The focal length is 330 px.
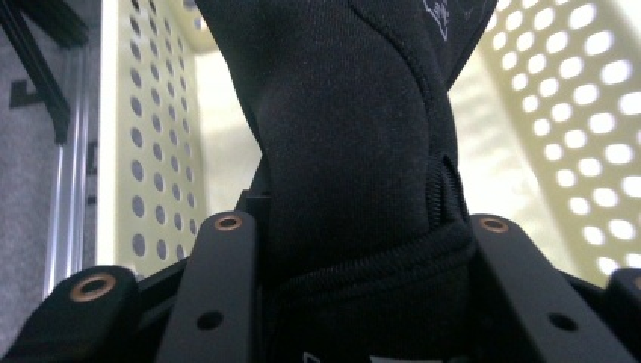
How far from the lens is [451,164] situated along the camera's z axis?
3.01 inches

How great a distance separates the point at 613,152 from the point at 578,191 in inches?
1.08

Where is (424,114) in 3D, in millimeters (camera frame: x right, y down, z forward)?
(23, -15, 72)

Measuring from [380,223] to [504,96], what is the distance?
0.178 m

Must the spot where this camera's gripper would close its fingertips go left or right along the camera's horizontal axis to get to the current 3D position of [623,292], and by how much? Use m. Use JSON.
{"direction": "right", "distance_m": 0.044}

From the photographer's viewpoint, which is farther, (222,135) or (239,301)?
(222,135)

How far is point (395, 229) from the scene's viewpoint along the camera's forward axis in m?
0.067

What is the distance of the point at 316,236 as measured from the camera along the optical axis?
71mm

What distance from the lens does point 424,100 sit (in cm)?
7.3

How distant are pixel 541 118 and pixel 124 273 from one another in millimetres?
201

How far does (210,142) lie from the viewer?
20.8 cm

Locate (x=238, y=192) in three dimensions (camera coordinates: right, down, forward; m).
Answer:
(-0.050, 0.007, 0.197)

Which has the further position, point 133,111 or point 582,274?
point 582,274

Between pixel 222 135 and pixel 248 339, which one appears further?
pixel 222 135

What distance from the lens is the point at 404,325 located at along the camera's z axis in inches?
2.59

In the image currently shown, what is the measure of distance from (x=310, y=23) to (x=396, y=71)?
0.022 meters

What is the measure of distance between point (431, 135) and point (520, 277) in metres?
0.034

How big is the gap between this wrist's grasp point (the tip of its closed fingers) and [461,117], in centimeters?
12.3

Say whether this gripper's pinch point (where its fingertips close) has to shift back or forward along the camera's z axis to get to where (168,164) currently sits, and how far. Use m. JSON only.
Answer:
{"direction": "forward", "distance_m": 0.049}

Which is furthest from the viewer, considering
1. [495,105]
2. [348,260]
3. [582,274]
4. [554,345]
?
[495,105]

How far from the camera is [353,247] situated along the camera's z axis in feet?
0.225

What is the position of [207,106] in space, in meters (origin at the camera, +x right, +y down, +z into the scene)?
(-0.075, -0.050, 0.218)

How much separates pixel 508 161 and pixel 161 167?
0.188 m

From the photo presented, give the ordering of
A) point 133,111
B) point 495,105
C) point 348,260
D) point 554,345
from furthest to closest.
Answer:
point 495,105
point 133,111
point 348,260
point 554,345

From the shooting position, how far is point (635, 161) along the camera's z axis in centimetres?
13.4

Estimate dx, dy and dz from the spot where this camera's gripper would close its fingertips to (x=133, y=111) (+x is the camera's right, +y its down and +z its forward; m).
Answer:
(-0.091, -0.032, 0.029)

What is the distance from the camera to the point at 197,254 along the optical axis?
0.068 m
